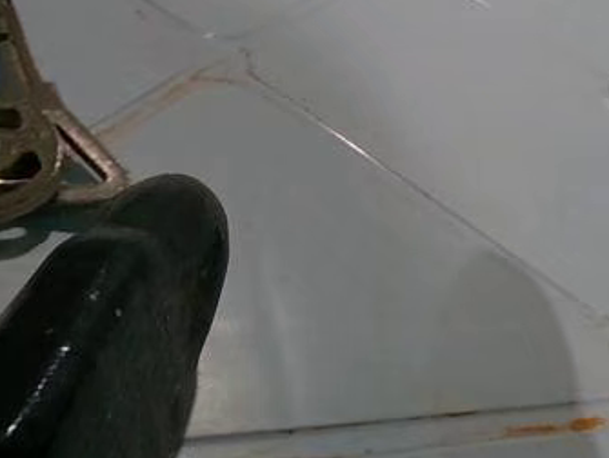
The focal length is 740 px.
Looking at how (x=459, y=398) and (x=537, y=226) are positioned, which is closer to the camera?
(x=459, y=398)

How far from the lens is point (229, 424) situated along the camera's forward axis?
0.345 feet

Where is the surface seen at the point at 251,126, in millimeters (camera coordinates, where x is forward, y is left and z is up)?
(156, 10, 22)

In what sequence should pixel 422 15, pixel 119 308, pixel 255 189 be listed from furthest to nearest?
pixel 422 15, pixel 255 189, pixel 119 308

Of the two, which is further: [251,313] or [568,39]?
[568,39]

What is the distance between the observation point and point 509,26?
0.234 m

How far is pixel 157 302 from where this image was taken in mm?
80

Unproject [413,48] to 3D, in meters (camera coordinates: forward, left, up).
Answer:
(0.203, -0.031, 0.051)

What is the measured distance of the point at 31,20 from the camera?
161 millimetres

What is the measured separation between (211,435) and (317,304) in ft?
0.097

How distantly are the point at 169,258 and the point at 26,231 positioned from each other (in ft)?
0.159

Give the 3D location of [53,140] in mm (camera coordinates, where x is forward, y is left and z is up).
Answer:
(128, 41, 15)

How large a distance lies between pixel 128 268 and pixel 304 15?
0.138 meters

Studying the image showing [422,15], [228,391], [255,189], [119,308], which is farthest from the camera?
[422,15]

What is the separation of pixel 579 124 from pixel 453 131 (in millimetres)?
46

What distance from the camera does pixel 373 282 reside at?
132mm

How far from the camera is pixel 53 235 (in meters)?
0.124

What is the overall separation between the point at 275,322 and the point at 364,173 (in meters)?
0.047

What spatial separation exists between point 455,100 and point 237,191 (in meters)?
0.075

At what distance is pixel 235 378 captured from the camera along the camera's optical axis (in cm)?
11.1

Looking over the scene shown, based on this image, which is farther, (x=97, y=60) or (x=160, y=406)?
(x=97, y=60)

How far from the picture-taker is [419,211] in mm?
151

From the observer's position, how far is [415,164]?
0.534 ft
